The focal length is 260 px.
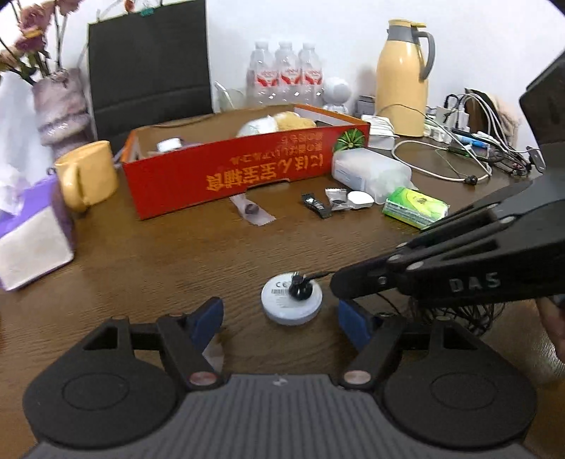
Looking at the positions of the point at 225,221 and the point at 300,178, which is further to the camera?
the point at 300,178

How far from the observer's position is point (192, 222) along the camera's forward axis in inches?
10.42

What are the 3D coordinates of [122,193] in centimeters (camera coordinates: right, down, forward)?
(-23.7, -6.5, 33.8)

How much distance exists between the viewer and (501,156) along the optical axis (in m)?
0.488

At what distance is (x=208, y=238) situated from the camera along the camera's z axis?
0.792ft

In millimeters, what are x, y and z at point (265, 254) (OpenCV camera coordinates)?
(-14, 14, 222)

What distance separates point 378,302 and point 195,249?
6.30 inches

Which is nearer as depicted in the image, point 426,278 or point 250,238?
point 426,278

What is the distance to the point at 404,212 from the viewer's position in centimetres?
25.1

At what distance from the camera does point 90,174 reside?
0.293m

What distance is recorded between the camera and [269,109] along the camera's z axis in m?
0.483

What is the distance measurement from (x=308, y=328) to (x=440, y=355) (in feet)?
0.349

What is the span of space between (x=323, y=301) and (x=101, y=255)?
0.218 metres

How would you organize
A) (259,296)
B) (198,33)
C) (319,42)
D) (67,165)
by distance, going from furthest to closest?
(319,42) > (198,33) > (67,165) > (259,296)

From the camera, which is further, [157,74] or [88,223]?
[157,74]

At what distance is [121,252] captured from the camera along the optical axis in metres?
0.226

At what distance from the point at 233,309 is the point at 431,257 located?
129mm

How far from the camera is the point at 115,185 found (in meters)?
0.343

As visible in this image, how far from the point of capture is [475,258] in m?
0.072

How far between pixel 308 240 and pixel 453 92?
3.381 ft

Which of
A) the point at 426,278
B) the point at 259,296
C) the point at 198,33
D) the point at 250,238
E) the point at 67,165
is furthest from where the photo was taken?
the point at 198,33

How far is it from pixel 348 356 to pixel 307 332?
0.099 feet

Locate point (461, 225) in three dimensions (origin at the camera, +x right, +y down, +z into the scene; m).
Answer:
(0.100, -0.006, 0.123)
